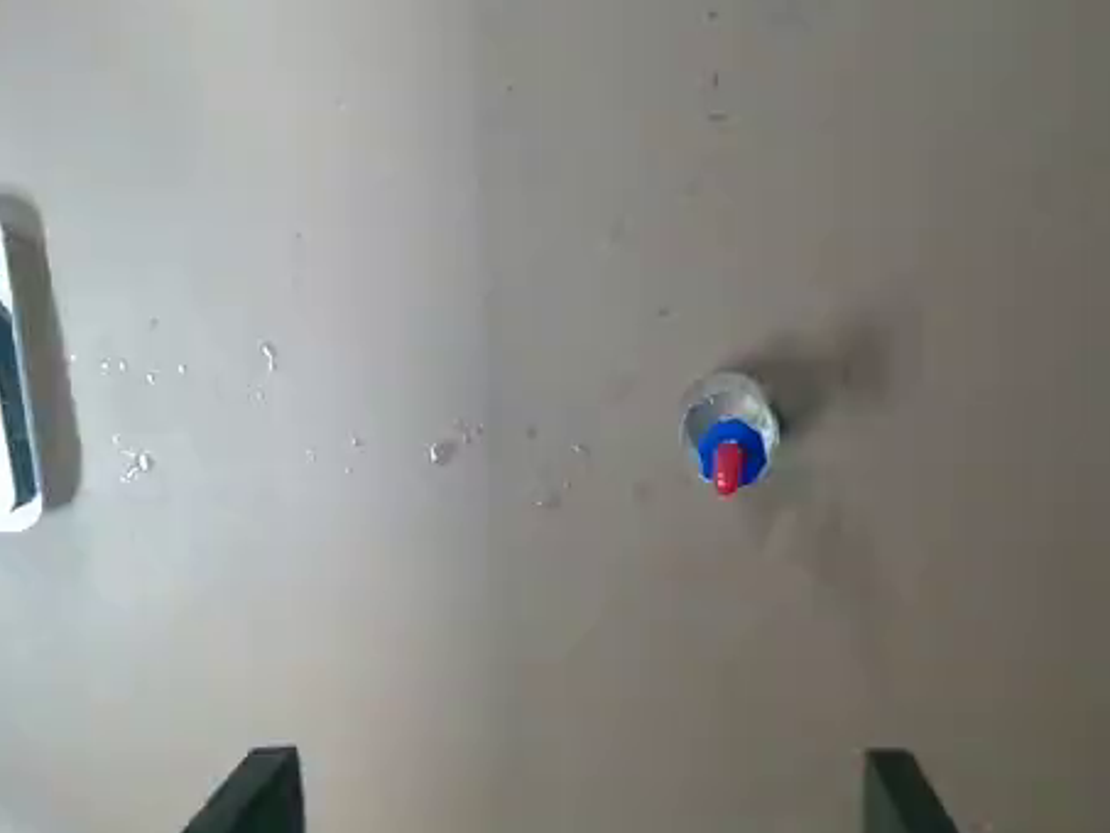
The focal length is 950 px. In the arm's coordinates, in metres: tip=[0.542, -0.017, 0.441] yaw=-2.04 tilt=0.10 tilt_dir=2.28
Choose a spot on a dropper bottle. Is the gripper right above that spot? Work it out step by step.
Dropper bottle: pixel (731, 442)
Spot straight below the gripper: (656, 371)
Error right in the image ≈ 0.040 m
Error up in the image ≈ -0.020 m
Image right, in the arm's axes = (cos(yaw), sin(yaw)) = (cos(-2.04), sin(-2.04)) = (-0.452, -0.892)
Image up, in the arm's axes = (-sin(yaw), cos(yaw)) = (0.892, -0.452)
Move = error right × image right + error up × image up = 0.040 × (-0.452, -0.892) + (-0.020) × (0.892, -0.452) = (-0.036, -0.027) m
New position = tip + move = (0.542, -0.017) + (-0.036, -0.027) = (0.506, -0.044) m
Distance to move = √((-0.036)² + (-0.027)²) = 0.045 m
Lined up (within 0.02 m)? 0.045 ≥ 0.02, so no
